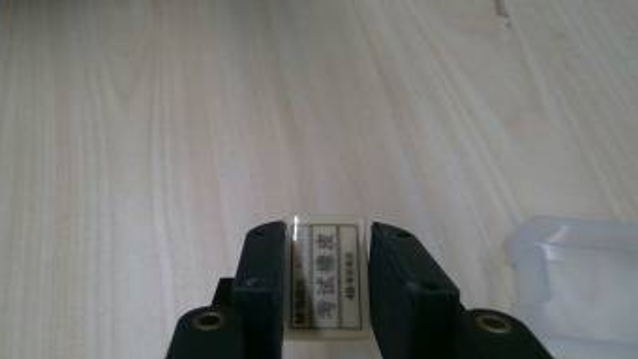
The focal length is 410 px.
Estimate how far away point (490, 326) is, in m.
0.069
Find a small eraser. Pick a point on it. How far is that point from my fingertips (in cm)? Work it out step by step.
Where the fingertips would meet: at (318, 249), depth ~ 11.2 cm
Small eraser: at (327, 292), depth ~ 9.5 cm
Forward = object depth - fingertip depth = 9.5 - 11.2 = -1.7 cm
Right of the fingertips ~ 0.1 cm
Down from the fingertips ~ 0.9 cm
Total distance = sqrt(forward**2 + right**2 + down**2) = sqrt((-1.7)**2 + 0.1**2 + 0.9**2) = 1.9 cm
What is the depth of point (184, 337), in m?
0.064
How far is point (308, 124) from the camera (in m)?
0.185
